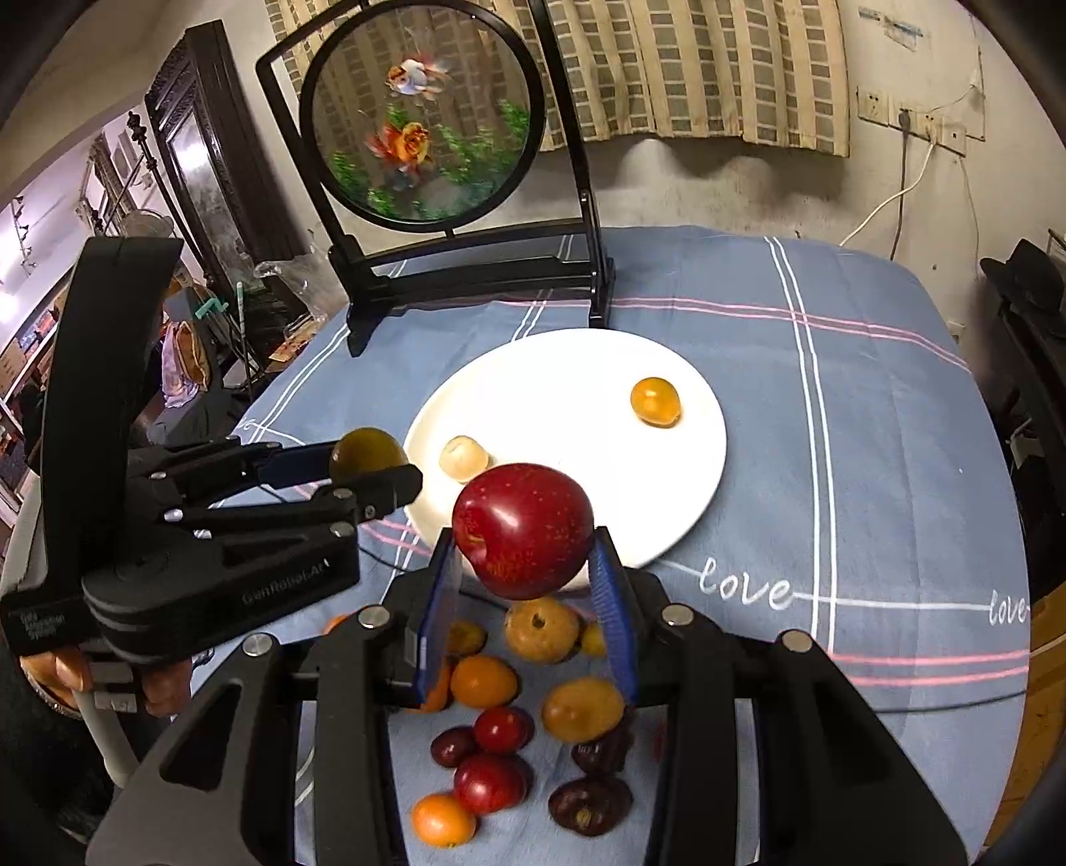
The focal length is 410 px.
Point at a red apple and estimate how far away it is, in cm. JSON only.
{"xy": [524, 527], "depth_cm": 10.1}
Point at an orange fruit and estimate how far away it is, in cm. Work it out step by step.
Location: (653, 398)
Edges: (655, 377), (655, 426)
Apparent size = 426 - 377 = 49 px
Real size ≈ 3.8 cm
Depth = focal length · real size / apparent size = 410 · 3.8 / 49 = 31.8 cm
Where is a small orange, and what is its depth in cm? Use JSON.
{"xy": [483, 683], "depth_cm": 20.8}
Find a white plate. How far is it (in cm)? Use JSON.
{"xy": [545, 398], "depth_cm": 37.3}
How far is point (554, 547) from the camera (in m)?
0.101
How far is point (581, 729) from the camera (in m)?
0.171
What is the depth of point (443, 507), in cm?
31.4
